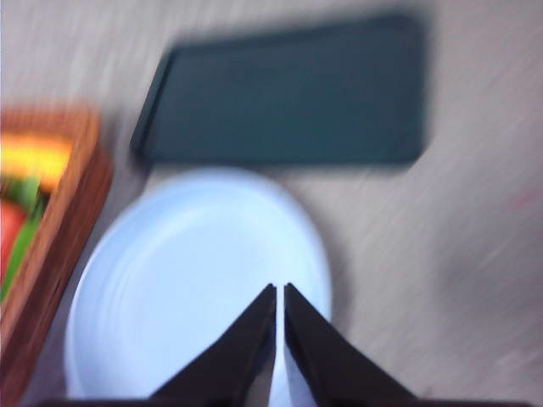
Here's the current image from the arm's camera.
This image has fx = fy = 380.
Could you estimate how far the surface at (277,39) is from the camera?
1: 72.2 cm
2: 33.8 cm
3: 15.8 cm
4: 7.4 cm
2: 33.8 cm
Could you estimate how far the surface at (49,176) is from the camera?
1: 34.0 cm
2: 15.6 cm
1: 34.0 cm
Could you estimate how far the surface at (198,91) is from the camera?
1: 11.7 cm
2: 20.3 cm
3: 35.2 cm
4: 6.7 cm
3: 35.2 cm
Could you estimate how far the surface at (470,219) is from the camera?
1: 23.2 cm
2: 39.3 cm
3: 66.5 cm
1: 23.2 cm
Could you estimate how far the surface at (16,64) is from the camera?
1: 79.5 cm
2: 50.8 cm
3: 124.3 cm
2: 50.8 cm
Could you estimate how far the surface at (53,250) is from the camera?
1: 123.3 cm
2: 60.5 cm
3: 251.2 cm
4: 29.7 cm
4: 29.7 cm
What's the depth to the surface at (152,181)?
1: 15.4 cm
2: 22.9 cm
3: 34.1 cm
4: 10.3 cm
3: 34.1 cm
Roughly how far is the surface at (49,176) from the surface at (152,181) in the actual scene?
1: 9.0 cm
2: 5.6 cm
3: 14.5 cm
1: 9.0 cm
